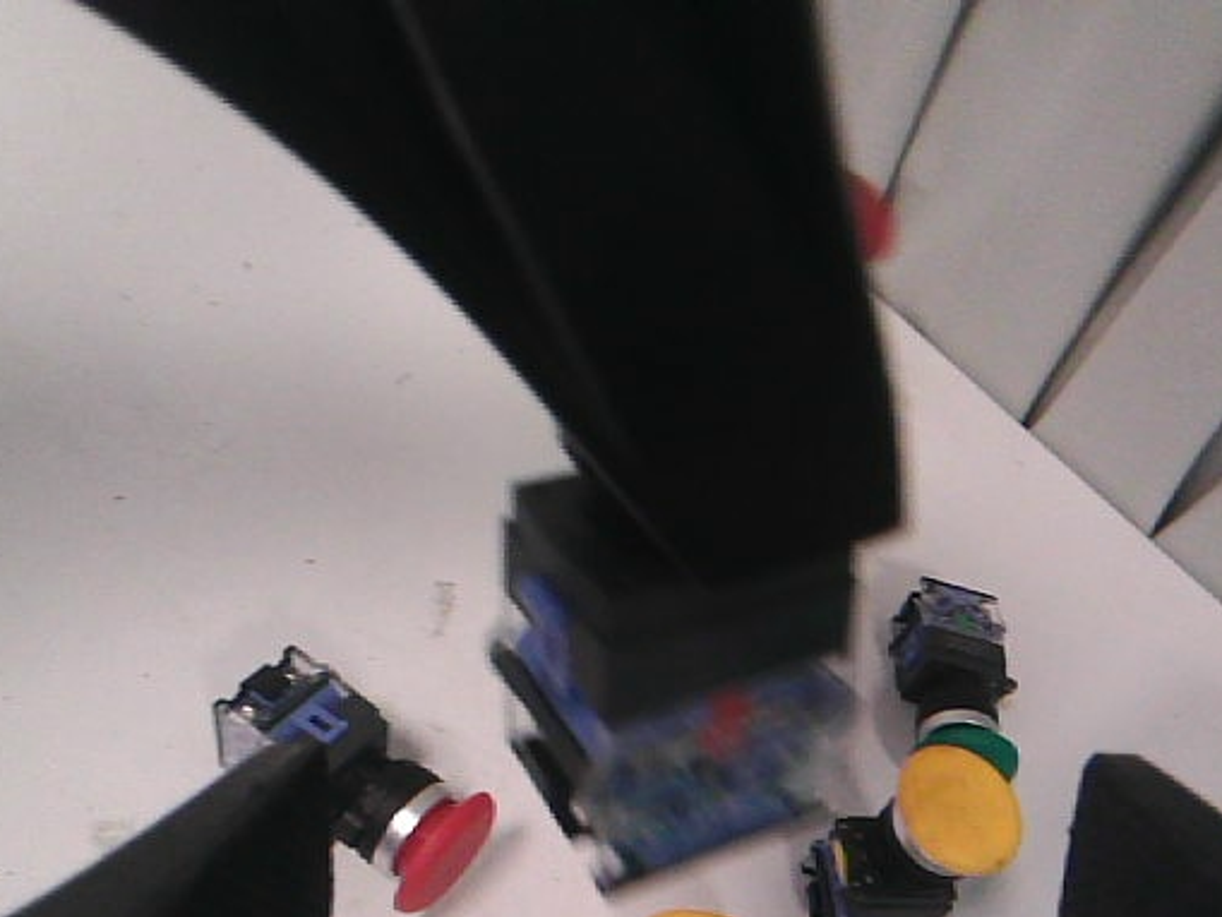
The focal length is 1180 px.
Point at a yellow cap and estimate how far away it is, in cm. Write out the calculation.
Position in the image: (961, 810)
Endpoints: (907, 760), (1009, 862)
Size in the image = sqrt((1009 - 907)^2 + (862 - 760)^2) = 144 px
Actual size ≈ 4.0 cm
Depth = focal length * actual size / size in the image = 1180 * 4.0 / 144 = 32.8 cm
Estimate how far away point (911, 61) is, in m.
0.536
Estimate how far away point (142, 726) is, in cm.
35.9
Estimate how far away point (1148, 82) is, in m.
0.461
